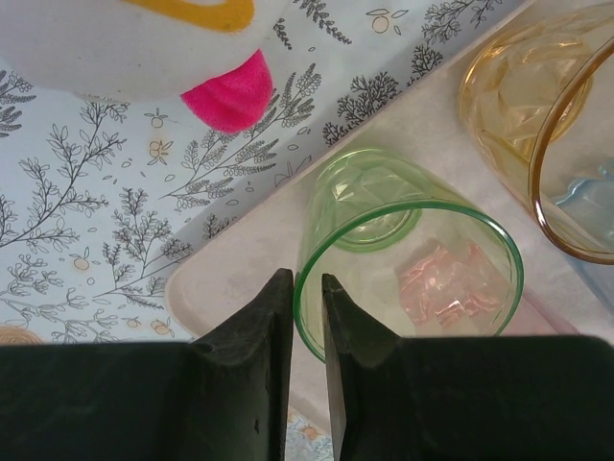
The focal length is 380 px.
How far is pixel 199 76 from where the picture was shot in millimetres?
129

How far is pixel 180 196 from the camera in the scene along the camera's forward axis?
8.44 inches

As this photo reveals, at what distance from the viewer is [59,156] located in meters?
0.20

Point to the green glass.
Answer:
[369,187]

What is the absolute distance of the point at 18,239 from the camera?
8.89 inches

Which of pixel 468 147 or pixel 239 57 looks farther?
pixel 468 147

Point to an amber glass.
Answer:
[518, 86]

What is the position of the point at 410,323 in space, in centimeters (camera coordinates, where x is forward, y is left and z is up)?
(17.5, -5.0, -4.3)

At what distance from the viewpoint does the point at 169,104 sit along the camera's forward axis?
0.19 m

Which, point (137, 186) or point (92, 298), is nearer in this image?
point (137, 186)

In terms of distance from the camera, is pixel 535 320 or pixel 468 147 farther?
pixel 535 320

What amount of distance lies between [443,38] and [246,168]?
4.62 inches

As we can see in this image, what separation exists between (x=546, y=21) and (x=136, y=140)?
0.21m

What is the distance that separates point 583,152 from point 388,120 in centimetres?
11.2

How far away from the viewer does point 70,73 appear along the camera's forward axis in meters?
0.12

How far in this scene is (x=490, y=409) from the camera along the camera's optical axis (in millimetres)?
30

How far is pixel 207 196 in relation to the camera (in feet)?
0.70

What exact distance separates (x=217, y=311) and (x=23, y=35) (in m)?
0.19

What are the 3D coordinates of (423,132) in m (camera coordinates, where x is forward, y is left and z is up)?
(0.196, -0.063, 0.052)
